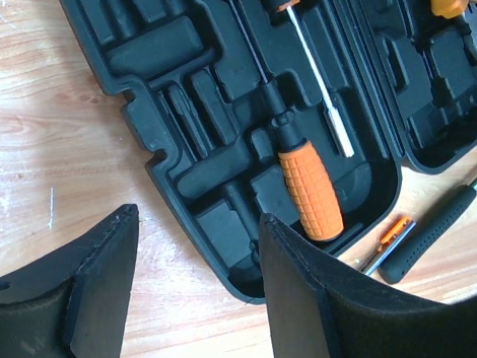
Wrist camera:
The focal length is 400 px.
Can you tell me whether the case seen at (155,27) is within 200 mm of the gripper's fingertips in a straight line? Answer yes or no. yes
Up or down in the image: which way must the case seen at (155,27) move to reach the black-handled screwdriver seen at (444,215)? down
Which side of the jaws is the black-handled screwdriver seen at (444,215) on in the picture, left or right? right
